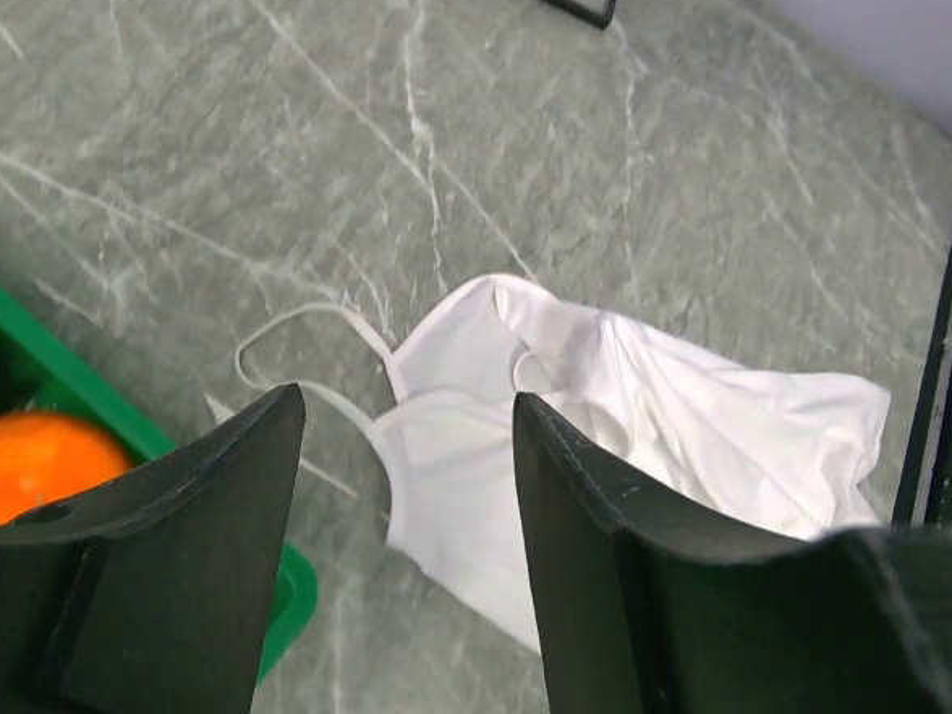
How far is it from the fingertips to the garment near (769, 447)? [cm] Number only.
36.2
